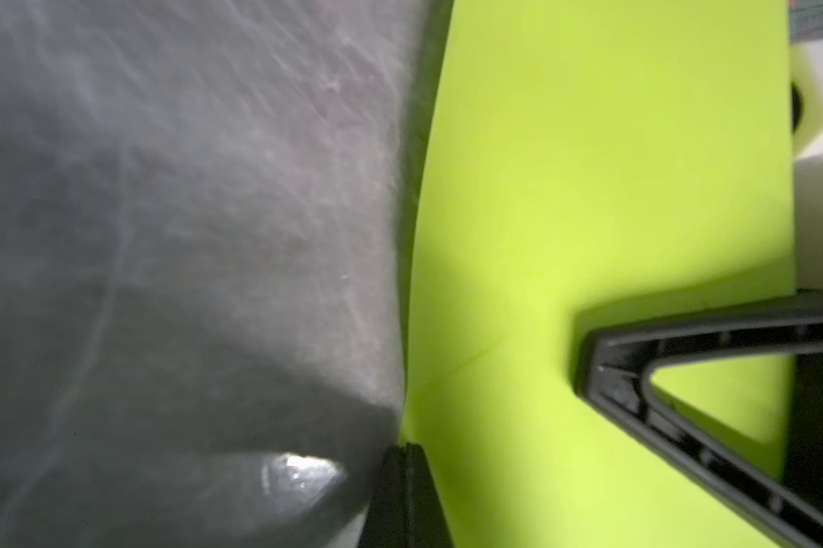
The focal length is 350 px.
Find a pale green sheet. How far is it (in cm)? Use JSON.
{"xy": [606, 201], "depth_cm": 9.6}
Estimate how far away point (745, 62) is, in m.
0.097
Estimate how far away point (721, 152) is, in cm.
9.6
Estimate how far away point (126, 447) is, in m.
0.062
